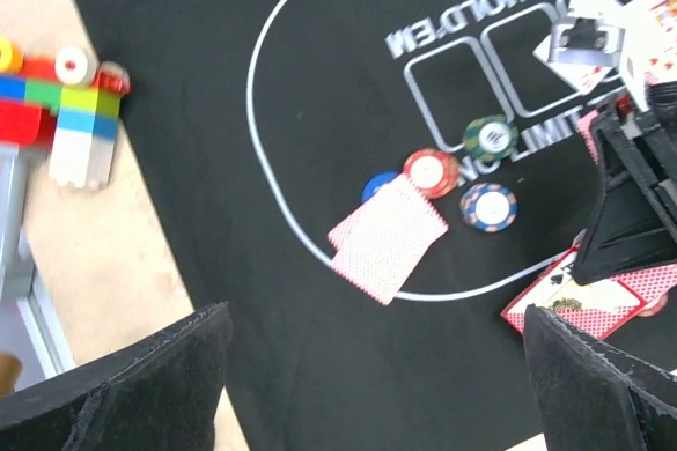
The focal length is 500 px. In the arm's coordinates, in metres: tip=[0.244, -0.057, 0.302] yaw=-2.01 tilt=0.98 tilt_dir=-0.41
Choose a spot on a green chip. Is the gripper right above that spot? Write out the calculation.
Green chip: pixel (488, 133)
Where the gripper would land: (404, 304)
Gap right in the picture ≈ 0.074 m
Gap up in the picture ≈ 0.149 m
Picture right, in the arm's axes = (cos(yaw), sin(yaw)) = (cos(-2.01), sin(-2.01)) = (-0.425, -0.905)
Picture up, in the arm's axes = (-sin(yaw), cos(yaw)) = (0.905, -0.425)
Move = gap right × picture right + gap up × picture up = 0.074 × (-0.425, -0.905) + 0.149 × (0.905, -0.425) = (0.103, -0.130) m
Goal = tip + move = (0.244, -0.057) + (0.103, -0.130) = (0.347, -0.187) m
Distance to move = √(0.103² + (-0.130)²) = 0.166 m
Lined up (within 0.02 m)? 0.166 ≥ 0.02, so no
